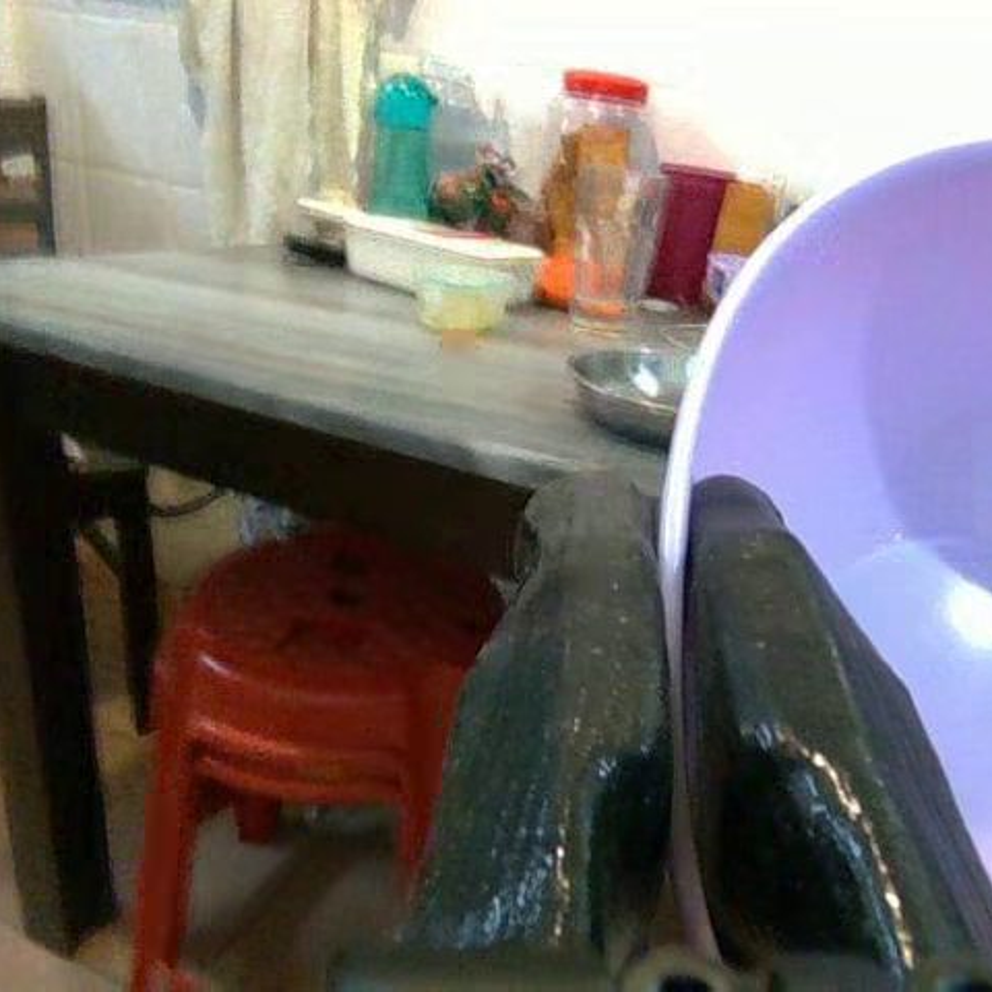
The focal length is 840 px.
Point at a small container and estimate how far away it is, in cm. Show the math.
Location: (461, 300)
Edges: (418, 301), (507, 301)
Size in the image = 507 - 418 = 89 px
Actual size ~ 7.9 cm
Depth = focal length * actual size / size in the image = 840 * 7.9 / 89 = 74.6 cm
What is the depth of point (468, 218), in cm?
99.0
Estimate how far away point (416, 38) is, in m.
1.118
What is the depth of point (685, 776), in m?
0.070
